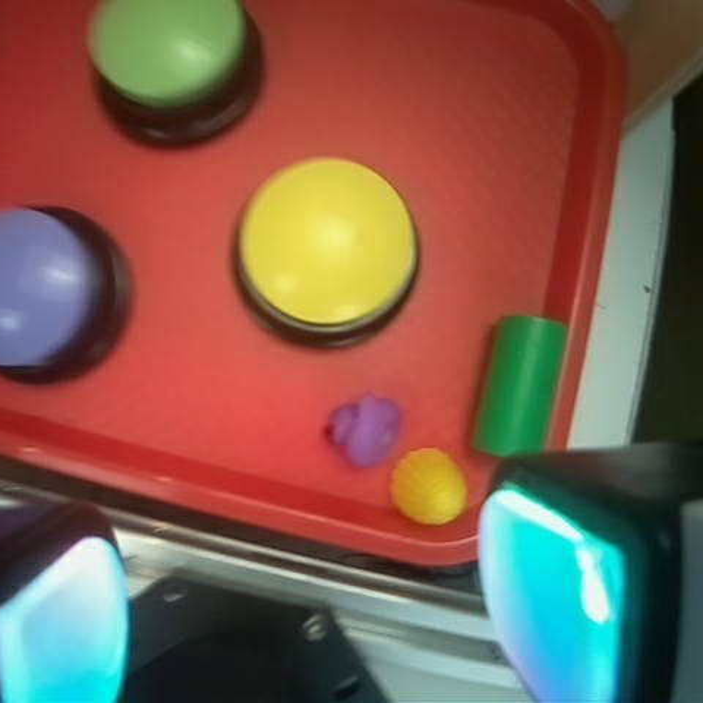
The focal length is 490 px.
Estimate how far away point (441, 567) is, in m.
0.22
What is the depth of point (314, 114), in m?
0.24
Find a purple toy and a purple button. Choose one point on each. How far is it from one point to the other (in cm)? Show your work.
Purple toy: at (366, 429), depth ≈ 20.4 cm
Purple button: at (18, 284), depth ≈ 20.1 cm
Gap in the image plane ≈ 16.1 cm
Depth gap = 20.4 − 20.1 = 0.3 cm
Total distance = √(gap in the image plane² + depth gap²) = √(16.1² + 0.3²) = 16.1 cm
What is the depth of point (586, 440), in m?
0.23
